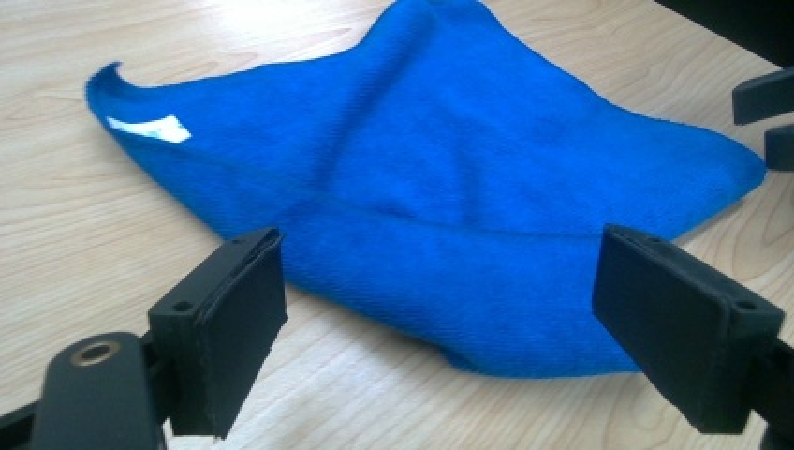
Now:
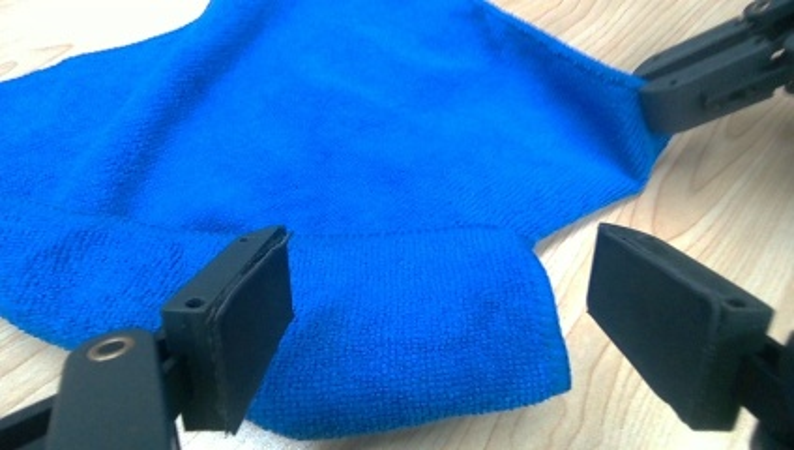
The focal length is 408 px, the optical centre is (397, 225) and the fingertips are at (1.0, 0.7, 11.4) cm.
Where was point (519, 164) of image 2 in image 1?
[629, 191]
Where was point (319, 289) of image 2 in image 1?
[494, 269]
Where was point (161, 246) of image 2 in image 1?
[364, 221]
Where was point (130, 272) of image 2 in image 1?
[346, 237]
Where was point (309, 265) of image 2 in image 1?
[482, 250]
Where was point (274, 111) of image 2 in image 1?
[423, 129]
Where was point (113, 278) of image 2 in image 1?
[335, 239]
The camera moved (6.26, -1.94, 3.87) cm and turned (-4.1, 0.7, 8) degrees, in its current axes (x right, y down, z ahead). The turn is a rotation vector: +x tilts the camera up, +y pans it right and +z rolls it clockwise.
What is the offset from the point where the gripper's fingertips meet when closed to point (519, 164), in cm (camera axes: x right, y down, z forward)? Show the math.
In image 1: (629, 191)
Lens distortion: small
Corrected for the turn = (629, 191) rotated by (4.1, -0.7, -8) degrees = (616, 130)
Parallax in x = 616 - 519 = 97 px
Pixels from centre = 616 - 397 = 219 px
Depth = (focal length * move right - pixels from centre * move ahead) / parallax = (408 * 6.26 - 219 * 3.87) / 97 = (2554.08 - 847.53) / 97 = 1706.55 / 97 = 17.6 cm
Right of the camera = (x - centre x) * depth / focal length = (519 - 397) * 17.6 / 408 = 5.3 cm
Down from the camera = (y - centre y) * depth / focal length = (164 - 225) * 17.6 / 408 = -2.6 cm
From the fingertips = (right, down, depth) - fingertips = (5.3, -2.6, 17.6) - (1.0, 0.7, 11.4) = (4.3, -3.3, 6.2) cm
Would closing now pinch that exact spot? no
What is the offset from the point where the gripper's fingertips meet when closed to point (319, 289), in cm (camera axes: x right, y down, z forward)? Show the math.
In image 1: (494, 269)
Lens distortion: small
Corrected for the turn = (494, 269) rotated by (4.1, -0.7, -8) degrees = (492, 226)
Parallax in x = 492 - 319 = 173 px
Pixels from centre = 492 - 397 = 95 px
Depth = (focal length * move right - pixels from centre * move ahead) / parallax = (408 * 6.26 - 95 * 3.87) / 173 = (2554.08 - 367.65) / 173 = 2186.43 / 173 = 12.6 cm
Right of the camera = (x - centre x) * depth / focal length = (319 - 397) * 12.6 / 408 = -2.4 cm
Down from the camera = (y - centre y) * depth / focal length = (289 - 225) * 12.6 / 408 = 2.0 cm
From the fingertips = (right, down, depth) - fingertips = (-2.4, 2.0, 12.6) - (1.0, 0.7, 11.4) = (-3.4, 1.3, 1.2) cm
Would closing now pinch that exact spot? maybe
